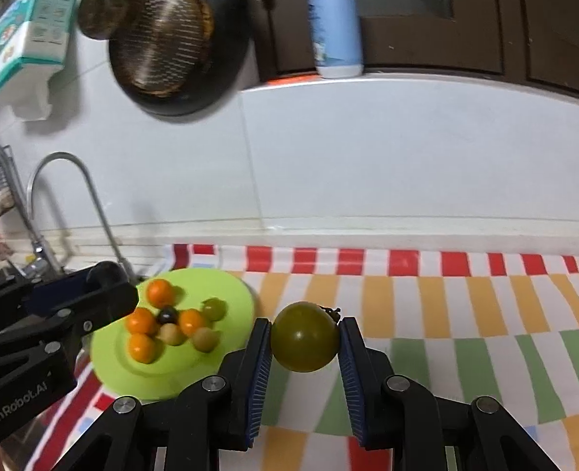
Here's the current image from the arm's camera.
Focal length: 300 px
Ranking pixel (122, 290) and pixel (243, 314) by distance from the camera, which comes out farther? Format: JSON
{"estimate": "pixel (243, 314)"}
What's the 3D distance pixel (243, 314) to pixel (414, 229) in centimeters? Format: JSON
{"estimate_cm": 25.2}
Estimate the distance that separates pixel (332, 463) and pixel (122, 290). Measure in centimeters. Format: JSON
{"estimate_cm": 20.0}
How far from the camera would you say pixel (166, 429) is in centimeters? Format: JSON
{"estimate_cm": 6.2}
